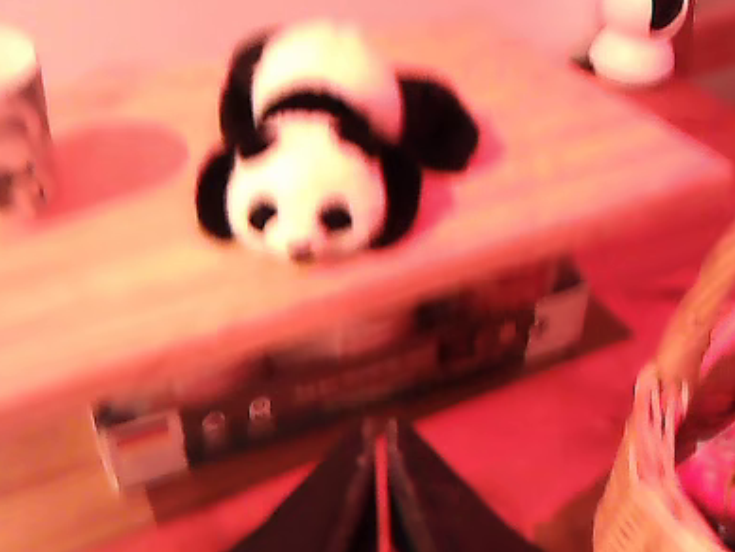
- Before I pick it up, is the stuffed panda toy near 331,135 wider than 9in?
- No
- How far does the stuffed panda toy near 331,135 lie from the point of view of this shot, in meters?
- 0.412m
